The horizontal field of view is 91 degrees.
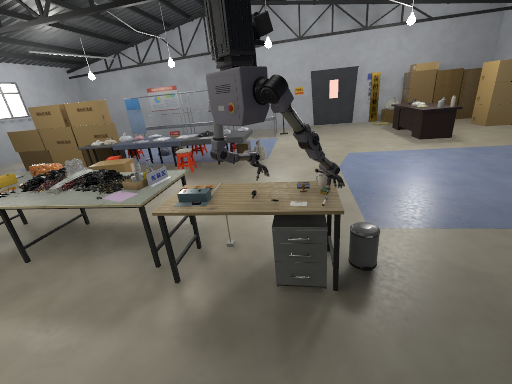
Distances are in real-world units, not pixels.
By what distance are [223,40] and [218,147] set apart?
23.00 inches

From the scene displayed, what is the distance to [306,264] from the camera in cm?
202.6

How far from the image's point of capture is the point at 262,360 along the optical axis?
5.237ft

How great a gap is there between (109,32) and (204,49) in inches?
137.85

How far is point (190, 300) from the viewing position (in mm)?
2130

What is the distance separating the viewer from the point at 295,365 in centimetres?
154.8

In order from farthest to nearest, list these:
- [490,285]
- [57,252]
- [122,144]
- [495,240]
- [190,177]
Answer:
[122,144]
[190,177]
[57,252]
[495,240]
[490,285]

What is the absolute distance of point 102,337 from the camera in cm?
186.9

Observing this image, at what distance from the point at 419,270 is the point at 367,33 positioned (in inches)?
402.56

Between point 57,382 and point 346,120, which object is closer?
point 57,382

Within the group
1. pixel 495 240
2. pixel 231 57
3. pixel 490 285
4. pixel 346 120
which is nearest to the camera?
pixel 231 57

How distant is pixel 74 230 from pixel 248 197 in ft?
9.655

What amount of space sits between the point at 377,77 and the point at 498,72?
365.4 cm

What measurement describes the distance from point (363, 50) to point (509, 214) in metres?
8.945

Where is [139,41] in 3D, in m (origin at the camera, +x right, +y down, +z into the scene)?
(-4.854, -6.270, 10.477)

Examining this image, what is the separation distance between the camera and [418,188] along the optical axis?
381.8 cm

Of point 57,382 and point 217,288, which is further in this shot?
point 217,288

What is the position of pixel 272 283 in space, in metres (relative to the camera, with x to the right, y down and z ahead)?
(0.146, 0.810, 2.227)

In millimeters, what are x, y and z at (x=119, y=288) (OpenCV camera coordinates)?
(-1278, 903, 2354)

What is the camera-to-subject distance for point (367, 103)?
10.339m

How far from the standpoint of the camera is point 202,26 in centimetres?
1028.6

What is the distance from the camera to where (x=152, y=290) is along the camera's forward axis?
2287 millimetres
